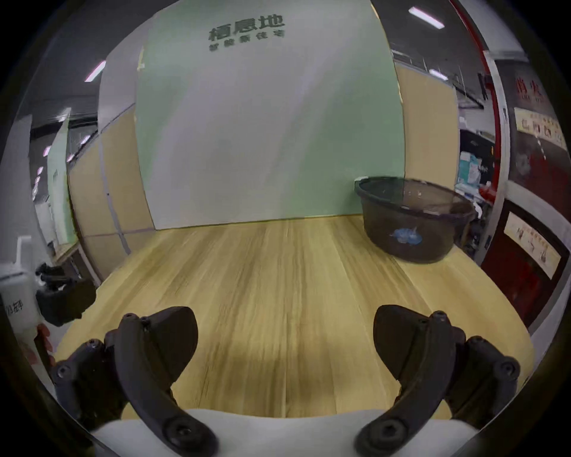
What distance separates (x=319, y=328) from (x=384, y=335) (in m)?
0.202

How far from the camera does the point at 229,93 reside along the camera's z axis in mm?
455

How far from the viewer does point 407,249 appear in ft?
1.087

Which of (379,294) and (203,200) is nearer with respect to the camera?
(379,294)

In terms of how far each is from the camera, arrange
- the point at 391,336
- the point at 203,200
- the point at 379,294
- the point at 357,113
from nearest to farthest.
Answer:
the point at 391,336
the point at 379,294
the point at 357,113
the point at 203,200

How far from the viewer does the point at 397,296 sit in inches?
10.48

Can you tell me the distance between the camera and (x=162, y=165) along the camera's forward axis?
0.564 metres

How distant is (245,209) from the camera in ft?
2.089

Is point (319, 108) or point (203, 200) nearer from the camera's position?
point (319, 108)

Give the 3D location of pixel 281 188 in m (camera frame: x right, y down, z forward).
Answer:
(-0.014, -0.145, 0.595)

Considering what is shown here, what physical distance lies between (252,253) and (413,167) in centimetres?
68.7

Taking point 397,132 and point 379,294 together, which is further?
point 397,132

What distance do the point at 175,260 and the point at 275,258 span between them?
0.320 m

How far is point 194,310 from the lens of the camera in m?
0.288

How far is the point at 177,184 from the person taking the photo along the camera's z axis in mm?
600

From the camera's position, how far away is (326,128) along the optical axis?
49.8 cm

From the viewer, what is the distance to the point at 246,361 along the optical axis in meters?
0.197

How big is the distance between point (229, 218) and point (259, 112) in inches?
16.42

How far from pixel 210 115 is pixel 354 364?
77.8cm

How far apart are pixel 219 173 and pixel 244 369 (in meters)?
0.602

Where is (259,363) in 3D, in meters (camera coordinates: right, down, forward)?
(-0.038, 0.198, 0.195)

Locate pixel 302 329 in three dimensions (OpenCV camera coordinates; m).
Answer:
(0.028, 0.165, 0.244)

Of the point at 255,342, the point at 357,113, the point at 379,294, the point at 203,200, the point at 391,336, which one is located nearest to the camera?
the point at 391,336
